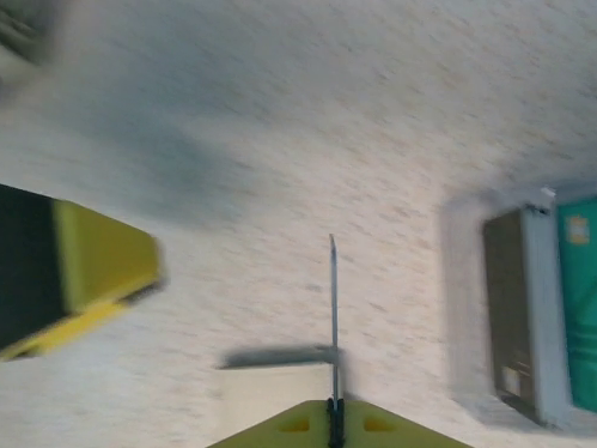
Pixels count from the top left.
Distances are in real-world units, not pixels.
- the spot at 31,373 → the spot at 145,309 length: 12.0 centimetres
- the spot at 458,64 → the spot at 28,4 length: 31.1 centimetres
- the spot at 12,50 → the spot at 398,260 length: 31.6 centimetres
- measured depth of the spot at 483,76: 24.8 centimetres
